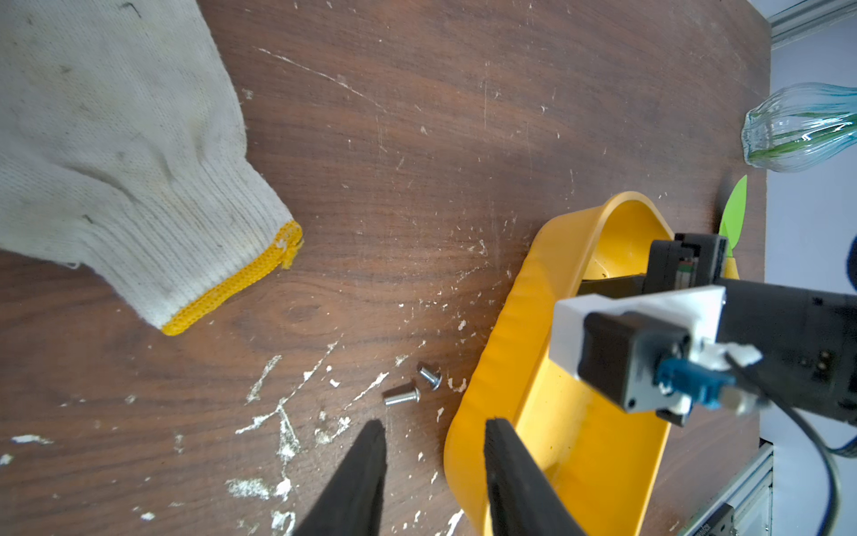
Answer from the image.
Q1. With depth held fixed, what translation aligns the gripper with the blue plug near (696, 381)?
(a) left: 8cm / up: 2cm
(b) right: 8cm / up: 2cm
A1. b

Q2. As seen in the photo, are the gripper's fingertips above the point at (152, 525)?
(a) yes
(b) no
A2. a

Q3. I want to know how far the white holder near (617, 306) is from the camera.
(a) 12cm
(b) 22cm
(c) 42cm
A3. a

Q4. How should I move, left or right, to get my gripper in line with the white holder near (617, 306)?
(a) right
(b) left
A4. a

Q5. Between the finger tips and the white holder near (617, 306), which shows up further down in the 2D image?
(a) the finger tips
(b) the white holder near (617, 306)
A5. a

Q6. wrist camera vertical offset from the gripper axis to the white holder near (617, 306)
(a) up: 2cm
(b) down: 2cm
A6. a

